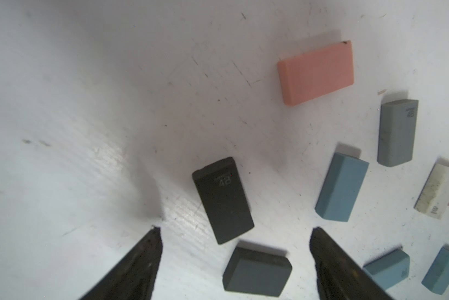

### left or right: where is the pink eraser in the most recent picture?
right

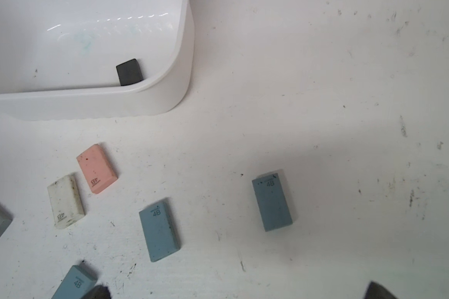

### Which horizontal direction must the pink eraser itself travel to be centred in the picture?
right

